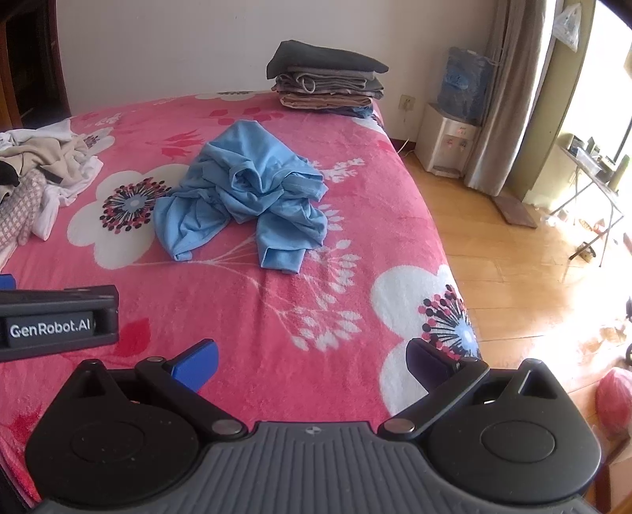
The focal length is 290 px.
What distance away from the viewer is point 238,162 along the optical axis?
0.349m

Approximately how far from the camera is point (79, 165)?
1.317 ft

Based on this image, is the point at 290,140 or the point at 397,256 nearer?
the point at 397,256

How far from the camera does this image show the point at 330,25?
1.088 metres

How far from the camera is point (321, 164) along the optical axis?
477 mm

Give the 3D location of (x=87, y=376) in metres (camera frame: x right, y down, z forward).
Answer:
(-0.073, 0.034, 0.069)

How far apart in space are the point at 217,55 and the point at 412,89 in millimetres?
1074

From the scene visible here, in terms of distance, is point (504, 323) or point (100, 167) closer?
point (100, 167)

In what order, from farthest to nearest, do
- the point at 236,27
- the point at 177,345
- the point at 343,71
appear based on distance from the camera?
the point at 236,27
the point at 343,71
the point at 177,345

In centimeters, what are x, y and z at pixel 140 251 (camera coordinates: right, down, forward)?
(-22.8, -2.6, 33.7)

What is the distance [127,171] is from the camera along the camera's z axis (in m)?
0.453

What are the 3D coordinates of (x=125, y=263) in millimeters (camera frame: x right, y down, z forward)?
(-243, -10, 322)

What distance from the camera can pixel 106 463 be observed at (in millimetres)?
38

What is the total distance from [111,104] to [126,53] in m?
0.359

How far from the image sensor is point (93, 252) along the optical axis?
326 mm

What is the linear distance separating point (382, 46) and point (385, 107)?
14.51 inches

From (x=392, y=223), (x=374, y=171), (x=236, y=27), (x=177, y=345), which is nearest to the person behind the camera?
(x=177, y=345)

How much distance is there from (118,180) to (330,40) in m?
1.311

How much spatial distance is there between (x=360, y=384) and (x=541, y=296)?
3.921 ft

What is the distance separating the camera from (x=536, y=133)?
1159mm

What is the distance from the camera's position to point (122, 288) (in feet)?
0.981

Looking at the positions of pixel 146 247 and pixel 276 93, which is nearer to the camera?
pixel 146 247

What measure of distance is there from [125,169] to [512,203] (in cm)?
177.7
